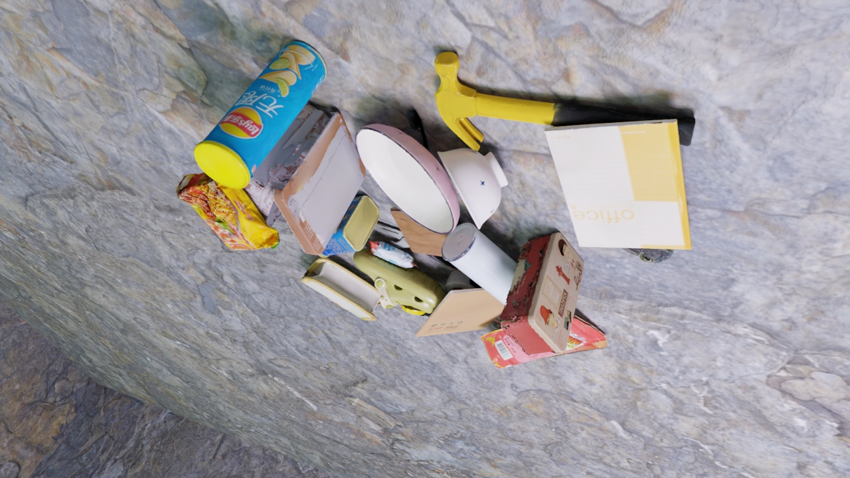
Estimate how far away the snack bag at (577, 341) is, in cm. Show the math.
Edges: (487, 353), (600, 330)
Physical size across the view ~ 20.7 cm
Size in pixels = sqrt((600 - 487)**2 + (353 - 330)**2) = 115 px
Focal length ~ 610 px
Distance = focal length * physical size / size in pixels = 610 * 20.7 / 115 = 109.8 cm
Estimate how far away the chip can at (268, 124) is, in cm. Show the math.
Edges: (319, 53), (210, 178)
Physical size across the view ~ 20.8 cm
Size in pixels = sqrt((319 - 210)**2 + (178 - 53)**2) = 166 px
Distance = focal length * physical size / size in pixels = 610 * 20.8 / 166 = 76.4 cm
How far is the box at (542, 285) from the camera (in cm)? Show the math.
Edges: (558, 232), (528, 355)
Physical size across the view ~ 18.4 cm
Size in pixels = sqrt((558 - 528)**2 + (355 - 232)**2) = 127 px
Distance = focal length * physical size / size in pixels = 610 * 18.4 / 127 = 88.4 cm
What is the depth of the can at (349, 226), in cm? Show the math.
Edges: (365, 194), (328, 256)
Physical size across the view ~ 11.9 cm
Size in pixels = sqrt((365 - 328)**2 + (256 - 194)**2) = 72 px
Distance = focal length * physical size / size in pixels = 610 * 11.9 / 72 = 100.8 cm
